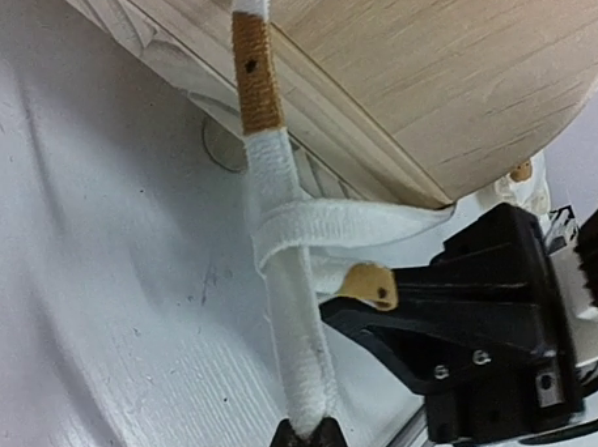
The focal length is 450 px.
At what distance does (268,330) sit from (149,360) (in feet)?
0.227

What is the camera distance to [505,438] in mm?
156

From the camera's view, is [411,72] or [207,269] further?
[207,269]

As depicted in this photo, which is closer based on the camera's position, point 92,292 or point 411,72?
point 411,72

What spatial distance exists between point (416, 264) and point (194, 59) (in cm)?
25.8

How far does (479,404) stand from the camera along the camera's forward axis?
16.8 centimetres

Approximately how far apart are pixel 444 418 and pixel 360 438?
0.092 m

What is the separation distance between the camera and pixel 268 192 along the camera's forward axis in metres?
0.091

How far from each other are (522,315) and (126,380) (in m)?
0.161

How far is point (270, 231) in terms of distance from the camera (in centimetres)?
8.9

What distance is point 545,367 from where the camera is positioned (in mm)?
149

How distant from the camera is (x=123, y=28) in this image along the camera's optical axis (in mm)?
121

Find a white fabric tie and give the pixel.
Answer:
(285, 293)

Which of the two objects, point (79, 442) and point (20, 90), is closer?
point (79, 442)

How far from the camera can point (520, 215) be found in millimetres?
177

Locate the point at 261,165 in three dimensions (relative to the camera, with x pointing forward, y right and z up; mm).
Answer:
(93, -8, 12)

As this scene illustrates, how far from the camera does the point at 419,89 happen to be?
0.381 feet

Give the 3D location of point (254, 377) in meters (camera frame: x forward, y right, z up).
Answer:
(0.218, -0.023, -0.078)
